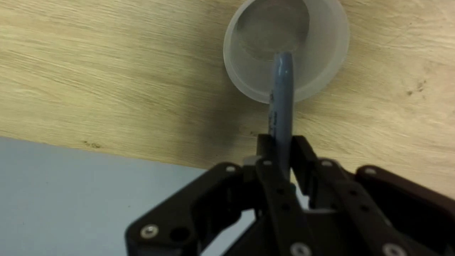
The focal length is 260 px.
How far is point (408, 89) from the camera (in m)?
0.369
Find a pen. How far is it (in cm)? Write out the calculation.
Position in the image: (282, 89)
Opposite edges: (269, 114), (292, 115)
Span in the image = sqrt((292 - 269)^2 + (115 - 114)^2) = 23 px
True span: about 1.5 cm
Depth = focal length * true span / span in the image = 260 * 1.5 / 23 = 17.0 cm
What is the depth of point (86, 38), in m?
0.313
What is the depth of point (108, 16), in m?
0.300
